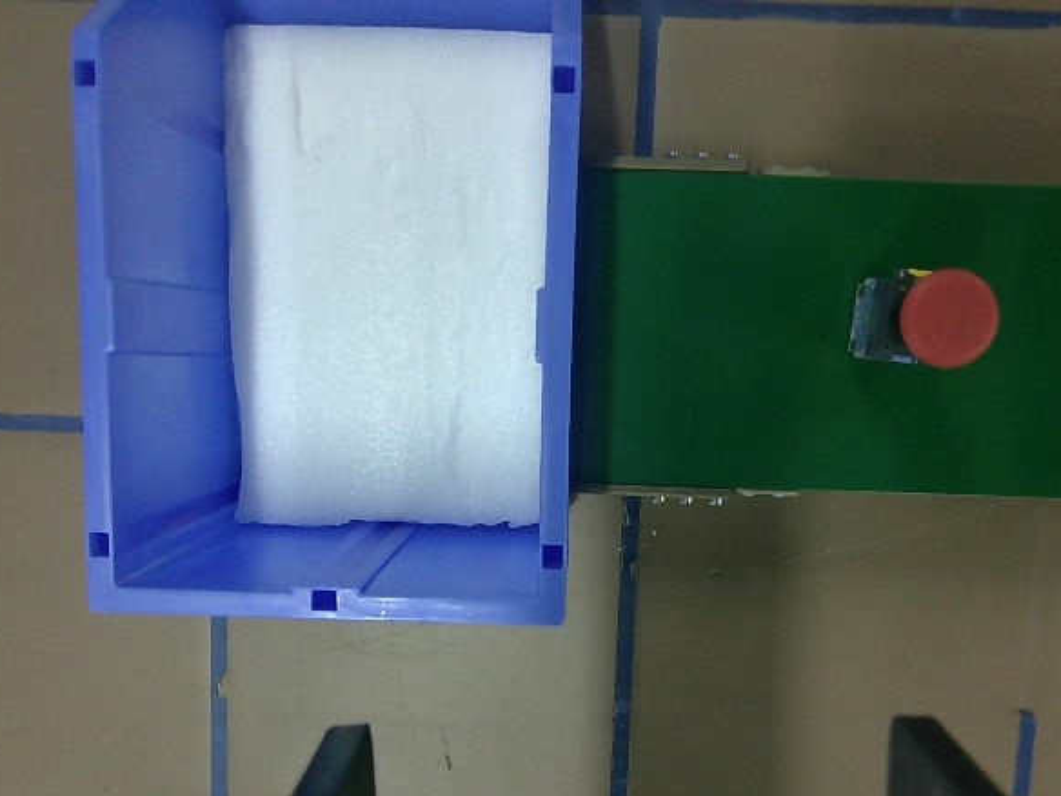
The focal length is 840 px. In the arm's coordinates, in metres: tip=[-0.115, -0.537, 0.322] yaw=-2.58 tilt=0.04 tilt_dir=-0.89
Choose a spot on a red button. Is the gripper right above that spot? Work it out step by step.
Red button: at (951, 308)
Where the gripper would land: (588, 498)
Error right in the image: about 0.143 m
Error up in the image: about 0.094 m
Image right, in the arm's axes = (cos(yaw), sin(yaw)) = (cos(-2.58), sin(-2.58)) = (-0.846, -0.533)
Image up, in the arm's axes = (-sin(yaw), cos(yaw)) = (0.533, -0.846)
Move = error right * image right + error up * image up = 0.143 * (-0.846, -0.533) + 0.094 * (0.533, -0.846) = (-0.071, -0.156) m
Goal = tip + move = (-0.115, -0.537) + (-0.071, -0.156) = (-0.186, -0.693) m
Distance to move = sqrt((-0.071)^2 + (-0.156)^2) = 0.171 m
Lined up (within 0.02 m)? 0.171 >= 0.02, so no
